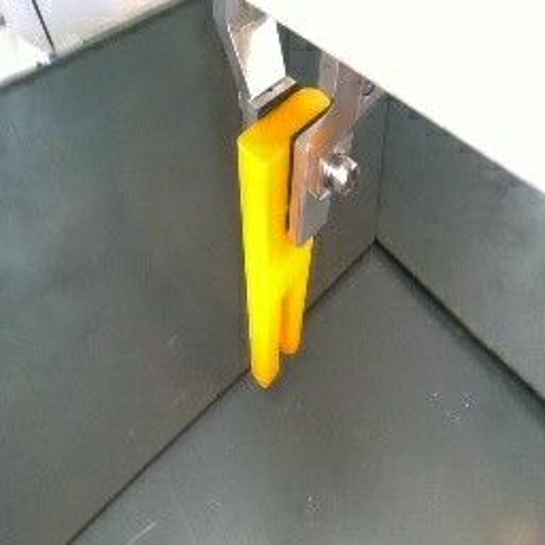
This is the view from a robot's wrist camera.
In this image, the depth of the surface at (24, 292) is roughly 20.8 centimeters.
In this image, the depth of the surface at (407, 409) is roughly 26.6 centimeters.
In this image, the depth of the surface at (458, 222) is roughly 29.2 centimeters.
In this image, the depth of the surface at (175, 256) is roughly 24.8 centimeters.
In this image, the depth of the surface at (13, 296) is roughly 20.6 centimeters.
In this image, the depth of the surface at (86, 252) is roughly 22.2 centimeters.
